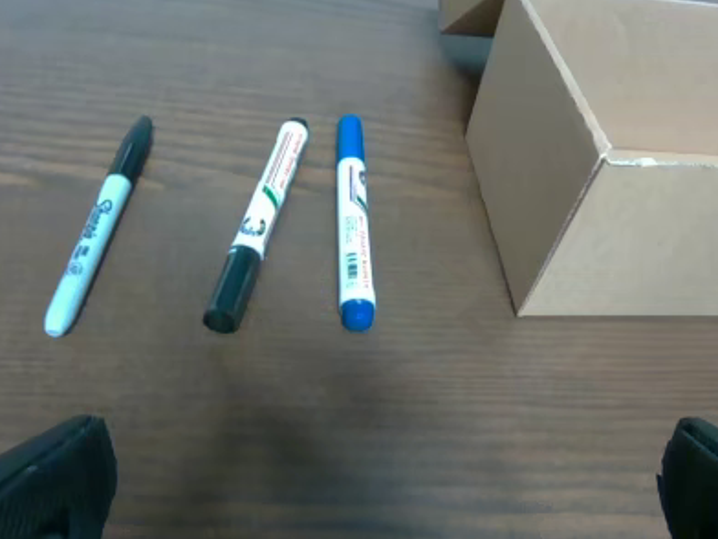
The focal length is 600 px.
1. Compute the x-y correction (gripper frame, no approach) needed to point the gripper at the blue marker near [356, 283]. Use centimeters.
1.1 cm to the left / 6.0 cm down.
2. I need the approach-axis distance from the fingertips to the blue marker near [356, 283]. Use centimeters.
15.6 cm.
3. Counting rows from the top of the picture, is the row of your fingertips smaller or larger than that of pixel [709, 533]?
Smaller.
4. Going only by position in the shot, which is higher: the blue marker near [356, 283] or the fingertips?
The blue marker near [356, 283].
